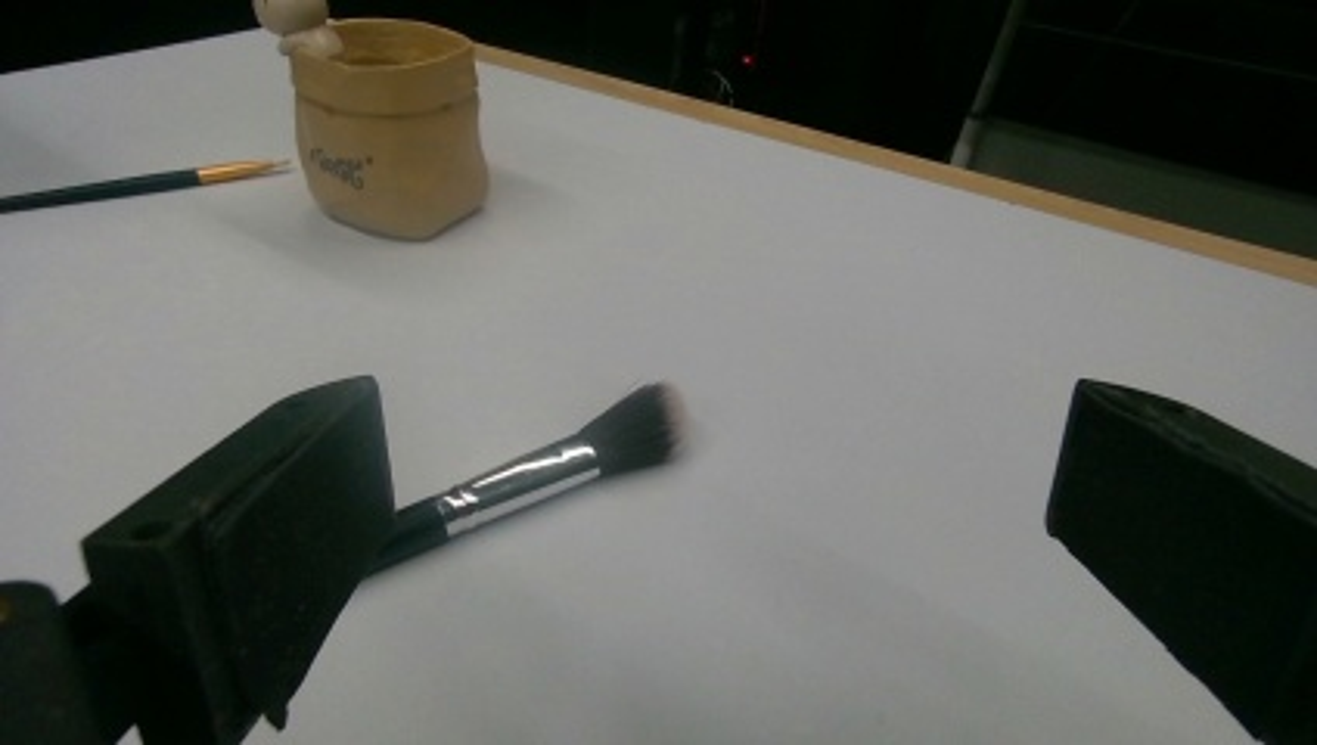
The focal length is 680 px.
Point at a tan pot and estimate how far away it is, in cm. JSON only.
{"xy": [389, 153], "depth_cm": 28.1}
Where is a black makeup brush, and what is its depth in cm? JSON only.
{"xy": [628, 442], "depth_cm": 20.0}
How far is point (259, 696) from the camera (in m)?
0.06
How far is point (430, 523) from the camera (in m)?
0.18
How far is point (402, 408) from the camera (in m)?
0.22
